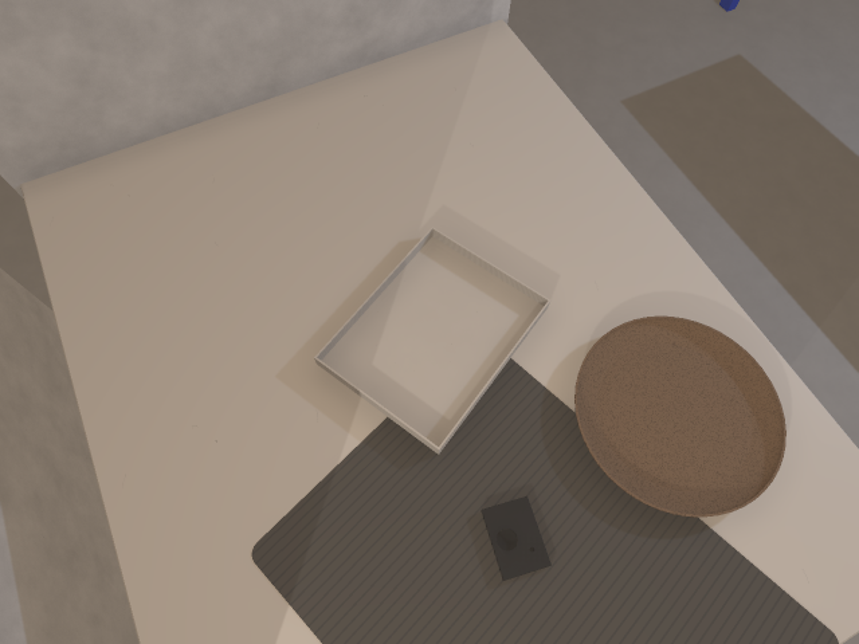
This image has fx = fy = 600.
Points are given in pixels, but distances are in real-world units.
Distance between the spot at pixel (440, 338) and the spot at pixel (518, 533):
244 millimeters
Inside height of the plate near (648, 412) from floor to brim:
16 millimeters
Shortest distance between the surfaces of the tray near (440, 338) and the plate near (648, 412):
73 millimeters
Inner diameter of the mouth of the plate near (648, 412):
234 millimeters
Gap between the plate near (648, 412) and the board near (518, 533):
85 millimeters
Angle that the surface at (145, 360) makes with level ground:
0 degrees
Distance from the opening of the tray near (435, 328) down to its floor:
18 millimeters
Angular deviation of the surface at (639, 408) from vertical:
90 degrees
